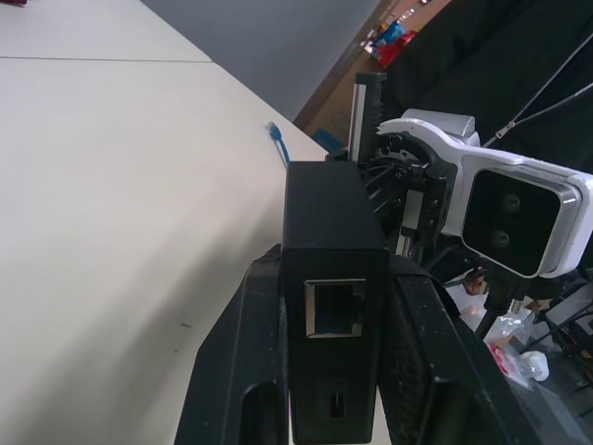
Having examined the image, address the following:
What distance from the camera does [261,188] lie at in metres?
0.384

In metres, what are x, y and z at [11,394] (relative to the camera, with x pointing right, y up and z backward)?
(-0.099, -0.060, -0.132)

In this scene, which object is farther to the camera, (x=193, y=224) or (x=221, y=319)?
(x=193, y=224)

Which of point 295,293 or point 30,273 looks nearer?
point 295,293

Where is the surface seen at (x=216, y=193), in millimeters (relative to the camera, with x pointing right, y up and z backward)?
(-66, 24, -320)

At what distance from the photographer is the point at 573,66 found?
2.044ft

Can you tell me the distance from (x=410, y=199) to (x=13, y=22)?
0.354m

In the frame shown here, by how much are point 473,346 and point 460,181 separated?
0.127 m

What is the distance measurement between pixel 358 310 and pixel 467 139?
172 millimetres

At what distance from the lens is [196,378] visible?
0.061 metres

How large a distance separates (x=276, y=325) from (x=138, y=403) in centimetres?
12.5

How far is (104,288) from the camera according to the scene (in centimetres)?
18.6

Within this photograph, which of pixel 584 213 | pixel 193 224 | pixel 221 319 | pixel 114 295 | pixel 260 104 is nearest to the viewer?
pixel 221 319

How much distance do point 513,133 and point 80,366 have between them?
0.725 metres

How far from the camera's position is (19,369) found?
0.139 metres

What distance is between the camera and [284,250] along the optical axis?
0.238 feet

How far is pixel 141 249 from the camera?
8.66 inches

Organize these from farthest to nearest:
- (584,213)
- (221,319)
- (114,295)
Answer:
(114,295)
(584,213)
(221,319)

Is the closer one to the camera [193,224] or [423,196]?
[423,196]

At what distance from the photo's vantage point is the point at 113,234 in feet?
0.705

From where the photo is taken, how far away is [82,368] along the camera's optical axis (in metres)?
0.153

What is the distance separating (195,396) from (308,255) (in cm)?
3.0

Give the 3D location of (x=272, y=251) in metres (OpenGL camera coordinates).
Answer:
(-0.006, -0.007, -0.091)
